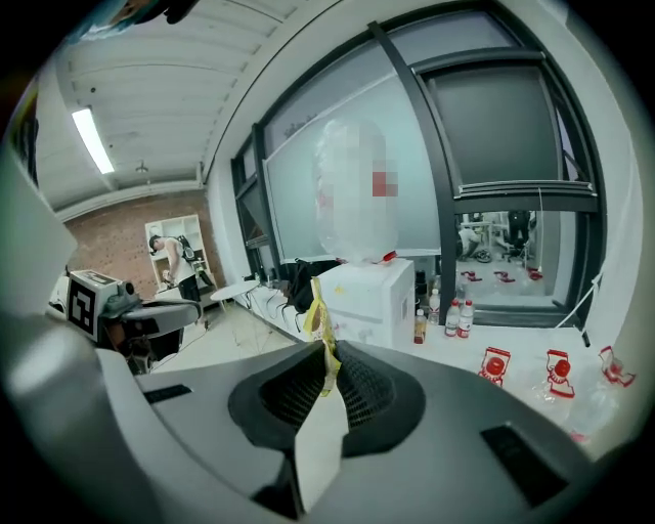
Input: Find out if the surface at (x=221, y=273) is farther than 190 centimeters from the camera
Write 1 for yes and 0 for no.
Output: 1
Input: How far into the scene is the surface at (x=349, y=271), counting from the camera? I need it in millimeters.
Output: Looks like 528 millimeters.
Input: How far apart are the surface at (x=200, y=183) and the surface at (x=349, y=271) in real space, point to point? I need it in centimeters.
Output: 380.5 centimeters
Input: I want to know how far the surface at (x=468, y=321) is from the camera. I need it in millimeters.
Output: 607 millimeters from the camera.
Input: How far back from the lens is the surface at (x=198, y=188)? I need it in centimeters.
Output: Depth: 250.4 centimeters.
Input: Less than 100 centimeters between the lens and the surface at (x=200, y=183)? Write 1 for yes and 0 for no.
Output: 0
